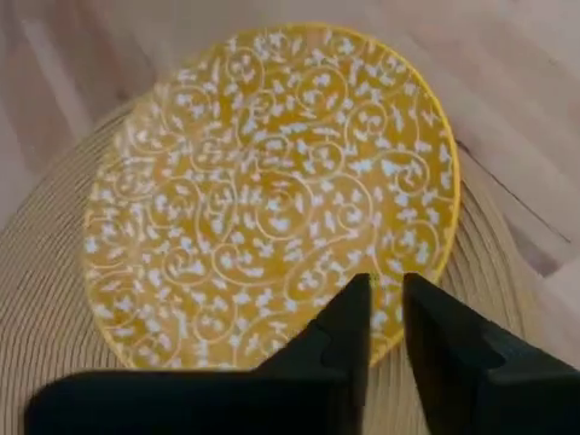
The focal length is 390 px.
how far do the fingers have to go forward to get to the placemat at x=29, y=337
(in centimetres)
10.2 centimetres.
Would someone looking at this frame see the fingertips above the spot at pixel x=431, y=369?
Yes.
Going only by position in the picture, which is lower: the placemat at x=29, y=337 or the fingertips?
The placemat at x=29, y=337.
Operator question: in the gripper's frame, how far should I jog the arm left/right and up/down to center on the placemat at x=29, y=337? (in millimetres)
Left by 208 millimetres; down by 96 millimetres.
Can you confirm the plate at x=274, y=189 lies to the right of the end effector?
No.
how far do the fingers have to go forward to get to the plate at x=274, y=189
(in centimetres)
11.8 centimetres.
